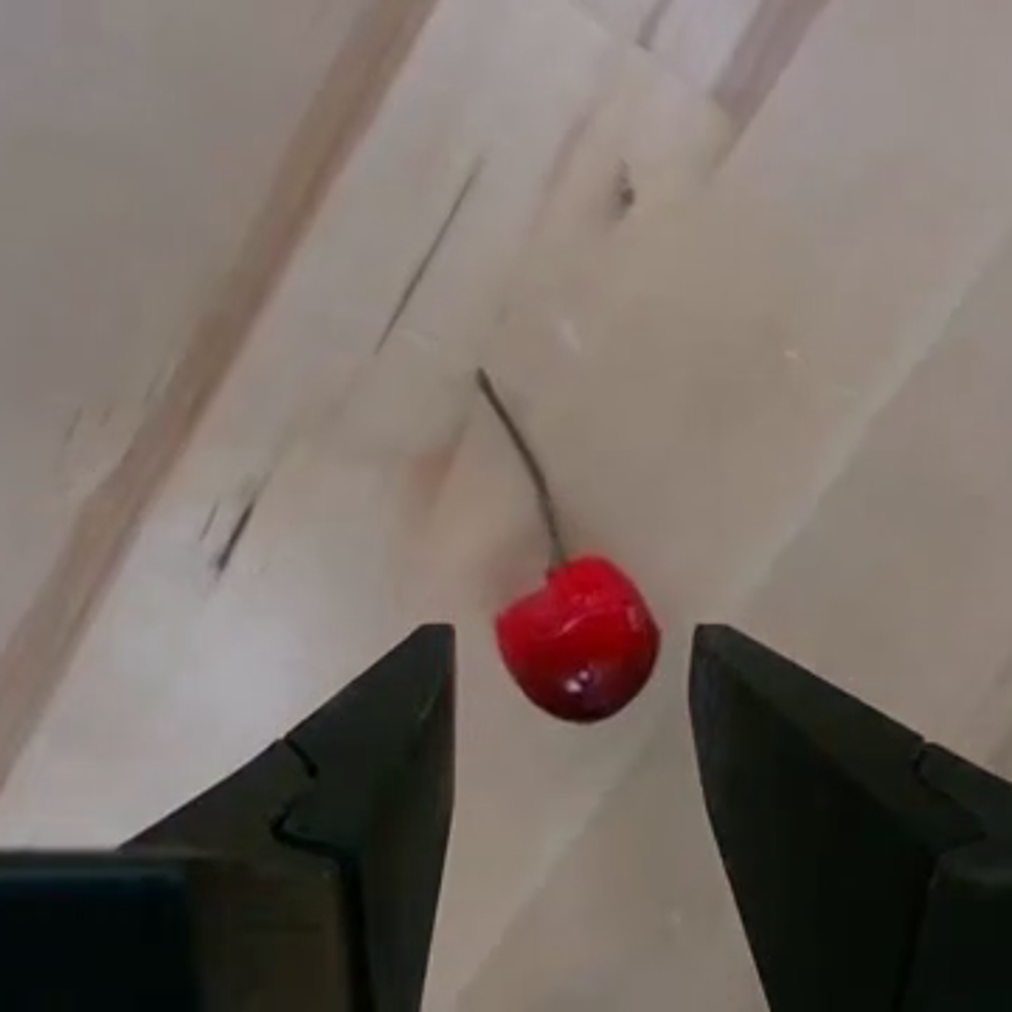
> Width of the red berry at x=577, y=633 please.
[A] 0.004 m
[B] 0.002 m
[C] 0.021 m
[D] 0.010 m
[C] 0.021 m
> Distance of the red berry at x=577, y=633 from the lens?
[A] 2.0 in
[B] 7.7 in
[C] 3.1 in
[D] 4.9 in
[D] 4.9 in
